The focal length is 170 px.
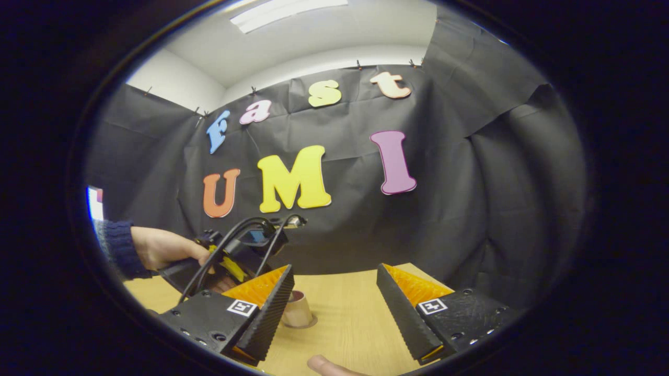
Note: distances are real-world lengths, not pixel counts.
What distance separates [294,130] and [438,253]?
729 mm

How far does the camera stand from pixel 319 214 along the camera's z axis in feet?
1.735

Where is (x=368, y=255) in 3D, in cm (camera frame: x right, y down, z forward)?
(10.6, 23.3, 49.7)

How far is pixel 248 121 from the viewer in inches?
25.34

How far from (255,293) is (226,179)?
0.701 metres

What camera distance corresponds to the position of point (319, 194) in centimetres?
53.9

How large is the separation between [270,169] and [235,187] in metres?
0.186

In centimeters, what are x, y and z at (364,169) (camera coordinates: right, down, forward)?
(8.9, -8.2, 51.8)

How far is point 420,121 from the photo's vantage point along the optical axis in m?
0.490

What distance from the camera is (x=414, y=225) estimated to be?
49.0 centimetres

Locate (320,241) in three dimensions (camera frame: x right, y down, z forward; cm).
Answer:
(-5.0, 18.1, 51.8)

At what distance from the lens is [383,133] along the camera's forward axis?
0.523 meters

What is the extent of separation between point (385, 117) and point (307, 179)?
0.374 metres

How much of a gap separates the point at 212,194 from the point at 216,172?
117 mm

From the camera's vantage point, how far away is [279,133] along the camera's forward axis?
1.949ft

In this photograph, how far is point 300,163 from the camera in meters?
0.562

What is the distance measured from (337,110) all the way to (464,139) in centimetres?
49.5

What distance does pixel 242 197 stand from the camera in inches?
23.33
